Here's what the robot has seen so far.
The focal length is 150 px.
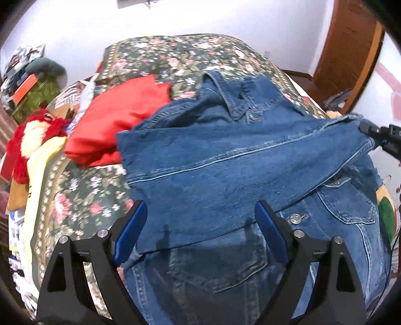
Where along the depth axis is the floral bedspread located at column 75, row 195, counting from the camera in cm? 20.9 cm
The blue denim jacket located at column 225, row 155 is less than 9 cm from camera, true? no
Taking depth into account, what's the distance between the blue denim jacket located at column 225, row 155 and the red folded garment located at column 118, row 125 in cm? 19.5 cm
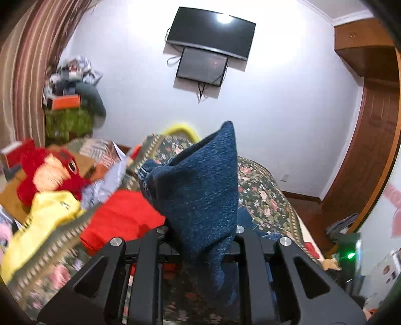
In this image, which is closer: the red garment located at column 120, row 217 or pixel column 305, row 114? the red garment located at column 120, row 217
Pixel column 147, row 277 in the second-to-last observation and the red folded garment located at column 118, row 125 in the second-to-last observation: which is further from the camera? the red folded garment located at column 118, row 125 in the second-to-last observation
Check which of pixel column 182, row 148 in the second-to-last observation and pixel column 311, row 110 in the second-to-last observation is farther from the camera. pixel column 311, row 110 in the second-to-last observation
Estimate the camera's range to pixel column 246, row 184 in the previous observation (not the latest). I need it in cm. 18.0 cm
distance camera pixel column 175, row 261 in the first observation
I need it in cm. 14.2 cm
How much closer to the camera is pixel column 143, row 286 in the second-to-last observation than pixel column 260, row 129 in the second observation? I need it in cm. 126.4 cm
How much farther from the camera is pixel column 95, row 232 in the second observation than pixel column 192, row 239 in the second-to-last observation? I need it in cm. 6.6 cm
